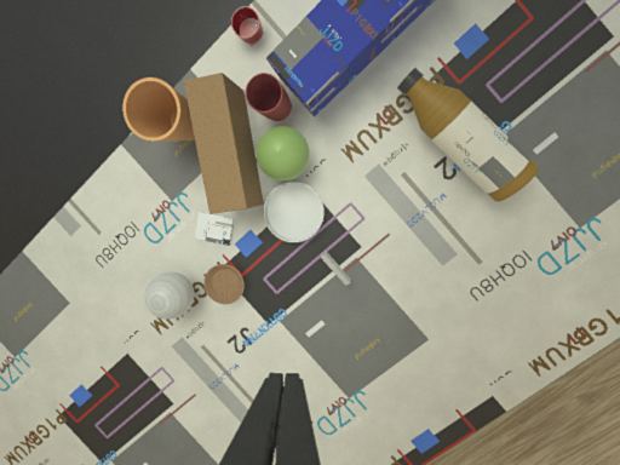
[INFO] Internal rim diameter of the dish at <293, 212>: 8cm
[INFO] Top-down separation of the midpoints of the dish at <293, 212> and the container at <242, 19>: 24cm
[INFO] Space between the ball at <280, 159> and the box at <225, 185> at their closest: 1cm
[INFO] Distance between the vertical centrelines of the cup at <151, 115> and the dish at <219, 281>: 23cm
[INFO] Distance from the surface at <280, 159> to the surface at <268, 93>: 11cm
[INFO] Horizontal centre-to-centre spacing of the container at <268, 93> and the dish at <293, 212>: 14cm
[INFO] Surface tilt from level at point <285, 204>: 0 deg
